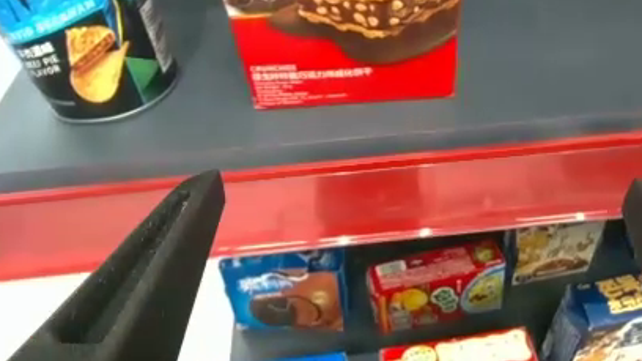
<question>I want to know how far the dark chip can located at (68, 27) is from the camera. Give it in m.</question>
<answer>approx. 0.226 meters</answer>
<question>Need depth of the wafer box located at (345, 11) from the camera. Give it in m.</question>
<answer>approx. 0.214 meters</answer>
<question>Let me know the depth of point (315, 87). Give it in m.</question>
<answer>approx. 0.244 meters</answer>
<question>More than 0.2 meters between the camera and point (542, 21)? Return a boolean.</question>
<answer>true</answer>
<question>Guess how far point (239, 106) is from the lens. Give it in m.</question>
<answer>approx. 0.259 meters</answer>
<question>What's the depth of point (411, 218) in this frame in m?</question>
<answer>approx. 0.234 meters</answer>
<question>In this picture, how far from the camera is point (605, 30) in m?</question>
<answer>approx. 0.269 meters</answer>
